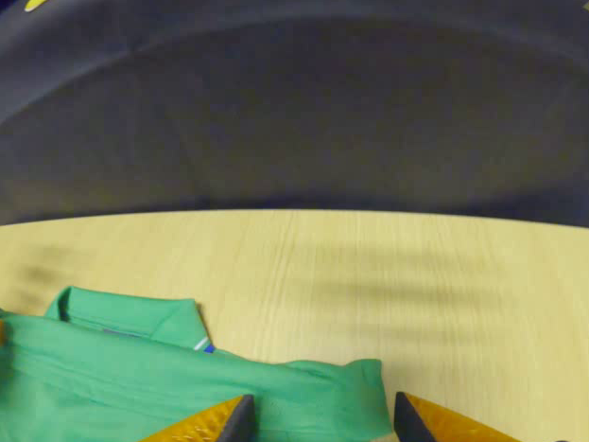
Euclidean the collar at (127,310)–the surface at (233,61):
8 inches
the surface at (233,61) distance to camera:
7 inches
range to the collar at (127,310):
8 inches
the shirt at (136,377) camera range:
6 inches
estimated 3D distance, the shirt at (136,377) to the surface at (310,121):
9 inches
